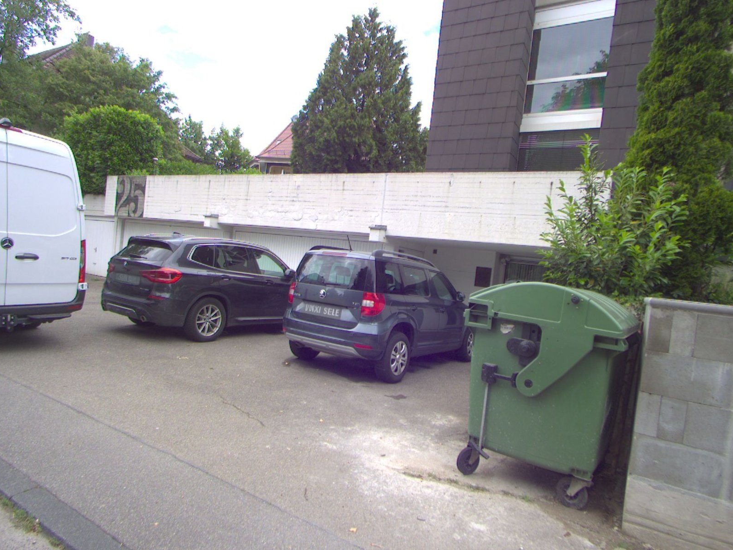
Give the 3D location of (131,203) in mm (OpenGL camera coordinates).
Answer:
(-7661, 2231, -14742)

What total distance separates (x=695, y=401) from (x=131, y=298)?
6879 millimetres

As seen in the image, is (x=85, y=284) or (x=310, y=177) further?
(x=310, y=177)

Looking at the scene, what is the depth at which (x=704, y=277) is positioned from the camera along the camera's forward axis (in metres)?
4.24

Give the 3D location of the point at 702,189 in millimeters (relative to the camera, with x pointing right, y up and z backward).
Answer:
(3168, 771, -4304)

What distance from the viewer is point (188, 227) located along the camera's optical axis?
46.6 feet

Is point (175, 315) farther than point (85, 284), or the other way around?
point (175, 315)

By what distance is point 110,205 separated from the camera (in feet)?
50.6

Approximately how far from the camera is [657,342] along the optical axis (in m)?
2.76

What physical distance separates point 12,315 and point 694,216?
7.38m

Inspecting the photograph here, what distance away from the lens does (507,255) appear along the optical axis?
11.3 metres

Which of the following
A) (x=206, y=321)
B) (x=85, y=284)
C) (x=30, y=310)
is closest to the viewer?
(x=30, y=310)

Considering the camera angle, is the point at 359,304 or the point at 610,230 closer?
the point at 610,230

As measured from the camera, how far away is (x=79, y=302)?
598 centimetres

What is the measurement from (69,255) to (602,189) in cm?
641

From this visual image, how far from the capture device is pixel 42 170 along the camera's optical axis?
5.60 m

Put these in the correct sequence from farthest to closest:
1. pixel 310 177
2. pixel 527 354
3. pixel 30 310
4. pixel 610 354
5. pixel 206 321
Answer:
pixel 310 177 > pixel 206 321 > pixel 30 310 > pixel 527 354 > pixel 610 354

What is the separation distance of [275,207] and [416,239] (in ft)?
12.8

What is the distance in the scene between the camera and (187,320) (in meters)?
6.92

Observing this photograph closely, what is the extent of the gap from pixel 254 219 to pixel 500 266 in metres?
6.44

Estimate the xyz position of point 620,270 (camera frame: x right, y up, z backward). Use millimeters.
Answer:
(2418, 39, -4322)

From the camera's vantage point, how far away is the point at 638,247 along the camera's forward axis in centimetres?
419

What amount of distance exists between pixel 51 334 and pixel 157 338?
1.42 metres
